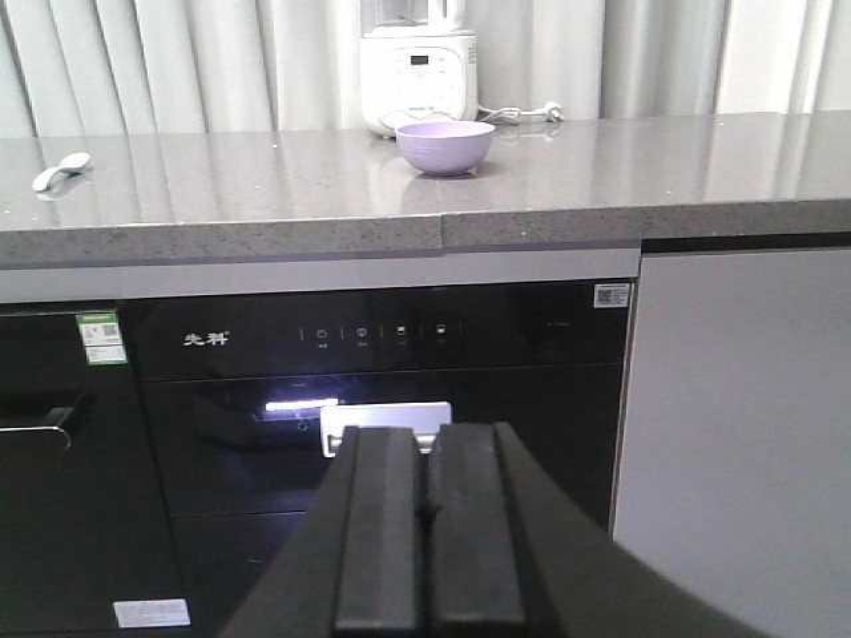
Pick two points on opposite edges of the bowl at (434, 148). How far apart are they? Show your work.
Actual size ≈ 11.4 cm
Edge pixels: (400, 148), (488, 148)
Size in pixels = 488 − 400 = 88 px
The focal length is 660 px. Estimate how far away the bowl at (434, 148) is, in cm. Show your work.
Distance from the camera = focal length × actual size ÷ size in pixels = 660 × 11.4 ÷ 88 = 85.5 cm
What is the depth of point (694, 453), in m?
0.85
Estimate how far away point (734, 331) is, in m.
0.79
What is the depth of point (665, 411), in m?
0.83
